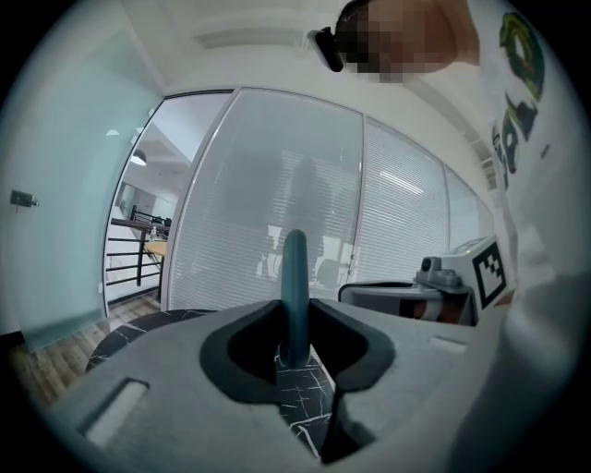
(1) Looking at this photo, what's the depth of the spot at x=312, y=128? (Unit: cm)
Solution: 88.7cm
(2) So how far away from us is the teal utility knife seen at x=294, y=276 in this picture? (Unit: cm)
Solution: 11.5cm
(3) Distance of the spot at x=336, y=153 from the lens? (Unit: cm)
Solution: 89.2cm
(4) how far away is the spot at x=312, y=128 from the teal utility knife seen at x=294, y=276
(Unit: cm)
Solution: 113.9cm
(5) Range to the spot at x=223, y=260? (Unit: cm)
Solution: 75.5cm
